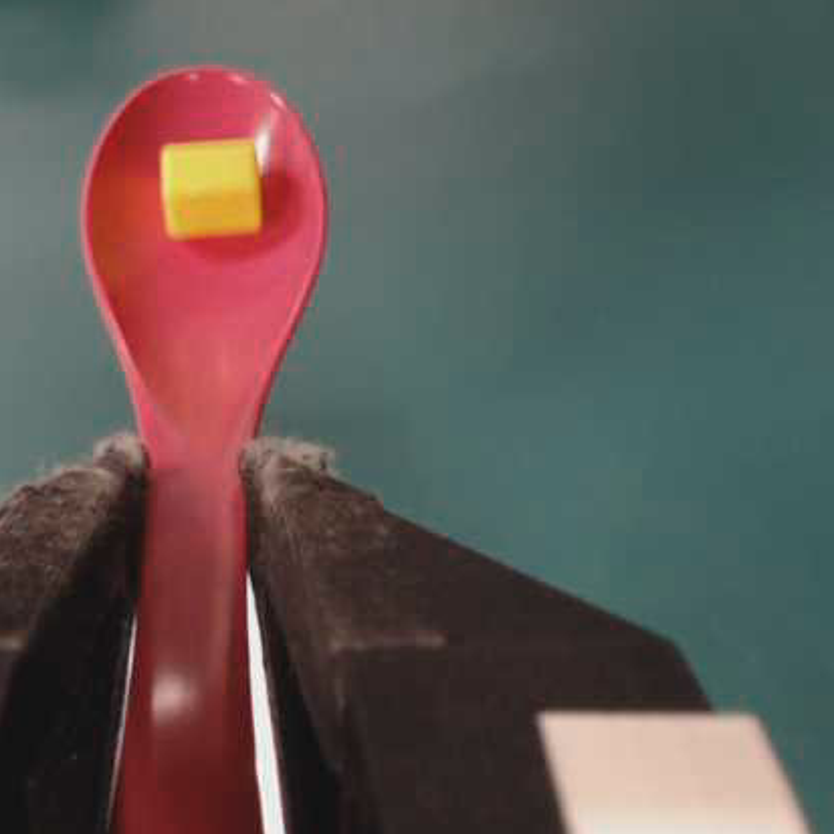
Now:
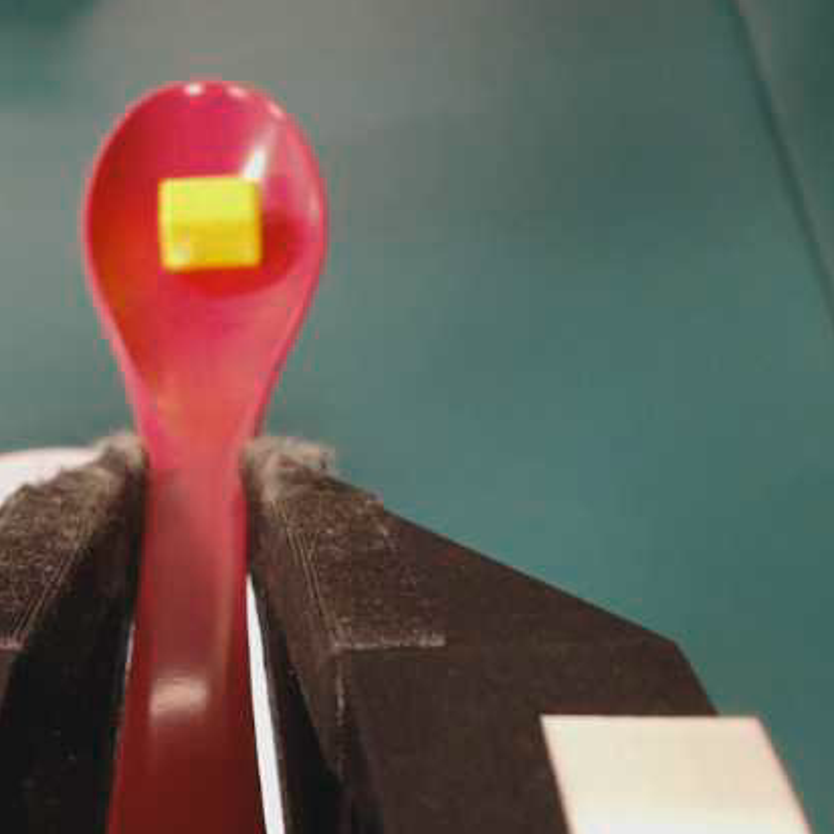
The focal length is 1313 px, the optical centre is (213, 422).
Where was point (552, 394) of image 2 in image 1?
[632, 376]
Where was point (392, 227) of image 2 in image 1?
[455, 201]
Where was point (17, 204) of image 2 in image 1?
[60, 198]
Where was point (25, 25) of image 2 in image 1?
[62, 4]
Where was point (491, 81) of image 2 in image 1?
[558, 35]
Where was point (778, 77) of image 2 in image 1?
out of view
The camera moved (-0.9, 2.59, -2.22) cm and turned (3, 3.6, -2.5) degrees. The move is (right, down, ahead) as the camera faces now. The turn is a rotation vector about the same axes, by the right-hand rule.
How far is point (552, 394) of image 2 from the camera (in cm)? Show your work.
In image 1: (632, 376)
Lens distortion: small
Without the rotation = (632, 376) rotated by (-3, -3.6, 2.5) degrees = (543, 461)
Disparity in y = 461 - 394 = 67 px
Pixels from centre = 461 - 422 = 39 px
Depth = (focal length · move down - pixels from centre · move ahead) / disparity = (1313 · 2.59 - 39 · (-2.22)) / 67 = (3400.67 - (-86.58)) / 67 = 3487.25 / 67 = 52.0 cm
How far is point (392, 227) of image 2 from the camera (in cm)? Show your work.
In image 1: (455, 201)
Lens distortion: small
Without the rotation = (455, 201) rotated by (-3, -3.6, 2.5) degrees = (377, 282)
Disparity in y = 282 - 227 = 55 px
Pixels from centre = 282 - 422 = -140 px
Depth = (focal length · move down - pixels from centre · move ahead) / disparity = (1313 · 2.59 - (-140) · (-2.22)) / 55 = (3400.67 - 310.8) / 55 = 3089.87 / 55 = 56.2 cm
